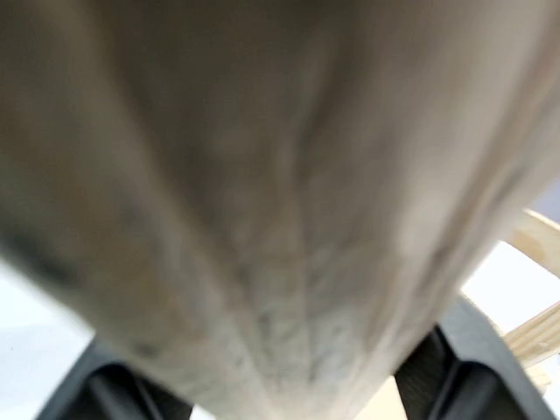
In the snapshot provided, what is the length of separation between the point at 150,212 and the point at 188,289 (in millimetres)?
18

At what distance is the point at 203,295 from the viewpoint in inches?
2.27

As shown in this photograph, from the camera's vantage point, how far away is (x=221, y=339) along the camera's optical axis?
60 millimetres

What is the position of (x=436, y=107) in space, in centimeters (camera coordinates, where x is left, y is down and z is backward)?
(-3.3, -2.7, -6.1)

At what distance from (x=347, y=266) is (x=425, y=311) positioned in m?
0.022

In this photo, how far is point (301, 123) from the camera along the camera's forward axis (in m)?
0.053

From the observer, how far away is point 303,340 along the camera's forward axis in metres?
0.063

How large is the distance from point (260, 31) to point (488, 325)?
0.079 m

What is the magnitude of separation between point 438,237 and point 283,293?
4.1cm

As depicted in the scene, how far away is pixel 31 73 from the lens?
5.2 centimetres

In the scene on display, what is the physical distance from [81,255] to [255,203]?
0.038m

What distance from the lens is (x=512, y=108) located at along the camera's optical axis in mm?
63

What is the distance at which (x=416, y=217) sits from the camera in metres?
0.066

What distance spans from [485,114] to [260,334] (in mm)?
74

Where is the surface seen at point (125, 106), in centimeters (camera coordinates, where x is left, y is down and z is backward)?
(3.2, -2.3, -5.2)

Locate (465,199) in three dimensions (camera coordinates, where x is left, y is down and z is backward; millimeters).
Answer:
(-44, -6, -67)

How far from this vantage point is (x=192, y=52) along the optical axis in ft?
0.168

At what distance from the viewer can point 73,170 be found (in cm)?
5.4
